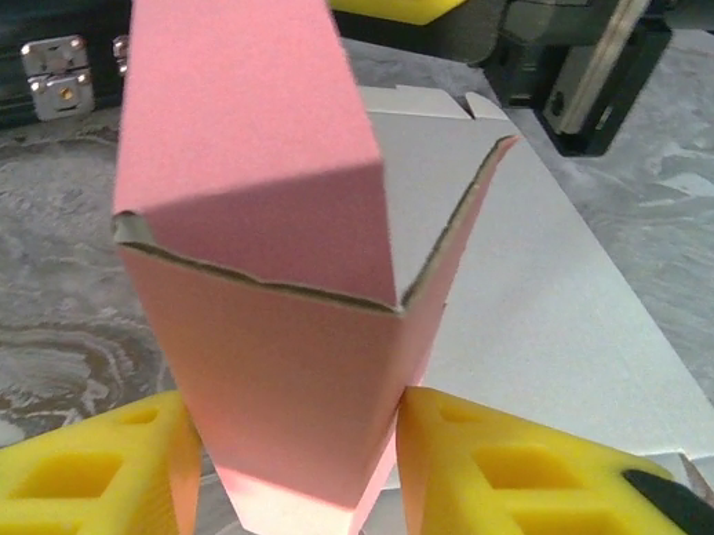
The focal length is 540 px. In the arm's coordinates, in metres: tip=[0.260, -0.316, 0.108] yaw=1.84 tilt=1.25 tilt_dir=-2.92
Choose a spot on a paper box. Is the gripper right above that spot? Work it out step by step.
Paper box: pixel (254, 284)
Where the gripper would land: (295, 419)
Offset right in the image ≈ -0.011 m
Offset up in the image ≈ -0.009 m (as if seen from straight overhead; perspective puts the point's pixel above the landing spot)
Image right, in the arm's axes = (cos(yaw), sin(yaw)) = (cos(1.84), sin(1.84)) = (-0.266, 0.964)
Image up, in the arm's axes = (-sin(yaw), cos(yaw)) = (-0.964, -0.266)
Move = offset right × image right + offset up × image up = -0.011 × (-0.266, 0.964) + (-0.009) × (-0.964, -0.266) = (0.012, -0.008) m
Target = tip + move = (0.260, -0.316) + (0.012, -0.008) = (0.272, -0.324) m
Distance to move = √(0.012² + (-0.008)²) = 0.014 m
Lined up (within 0.02 m)? 0.014 < 0.02, so yes
